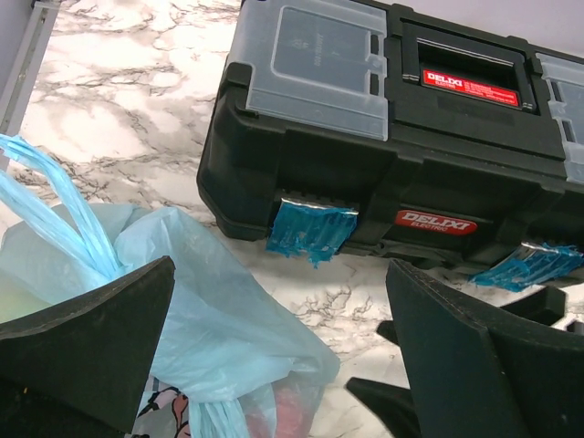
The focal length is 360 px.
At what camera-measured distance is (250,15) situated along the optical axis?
0.273 metres

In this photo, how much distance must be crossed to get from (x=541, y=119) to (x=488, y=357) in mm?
300

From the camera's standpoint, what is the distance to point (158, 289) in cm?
13.3

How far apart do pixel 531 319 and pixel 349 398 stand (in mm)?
233

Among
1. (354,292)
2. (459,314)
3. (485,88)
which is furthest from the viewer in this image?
(354,292)

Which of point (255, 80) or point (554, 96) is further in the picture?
point (554, 96)

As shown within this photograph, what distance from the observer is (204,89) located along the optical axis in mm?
495

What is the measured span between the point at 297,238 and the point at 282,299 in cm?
11.2

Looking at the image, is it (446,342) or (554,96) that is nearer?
(446,342)

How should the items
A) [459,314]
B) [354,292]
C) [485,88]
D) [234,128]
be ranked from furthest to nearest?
[354,292], [485,88], [234,128], [459,314]

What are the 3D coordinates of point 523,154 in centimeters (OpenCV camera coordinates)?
(17.9, -5.4, 27.6)

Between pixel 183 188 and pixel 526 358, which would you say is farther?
pixel 183 188

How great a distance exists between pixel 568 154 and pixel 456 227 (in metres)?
0.102

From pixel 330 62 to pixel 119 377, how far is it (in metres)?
0.251

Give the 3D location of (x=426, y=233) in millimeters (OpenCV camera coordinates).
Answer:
(121, 9, 326)

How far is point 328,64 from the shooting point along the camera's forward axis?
10.65 inches

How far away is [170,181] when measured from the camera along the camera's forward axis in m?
0.431

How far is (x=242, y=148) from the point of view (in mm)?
249

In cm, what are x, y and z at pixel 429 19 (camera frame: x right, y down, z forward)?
(12.2, -18.5, 32.1)

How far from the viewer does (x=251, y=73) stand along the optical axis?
0.818 ft

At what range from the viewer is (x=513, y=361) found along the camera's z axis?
2.63 inches

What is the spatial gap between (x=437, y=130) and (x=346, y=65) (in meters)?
0.085

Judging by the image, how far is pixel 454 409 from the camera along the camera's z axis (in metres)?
0.090
